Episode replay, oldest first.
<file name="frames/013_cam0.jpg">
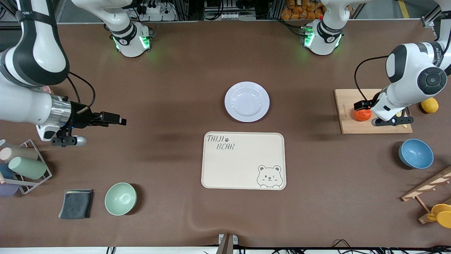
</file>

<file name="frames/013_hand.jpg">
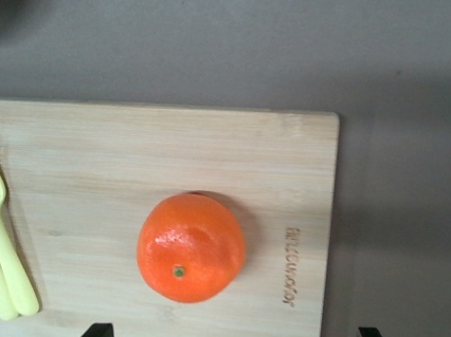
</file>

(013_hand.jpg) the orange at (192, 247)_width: 7.5 centimetres
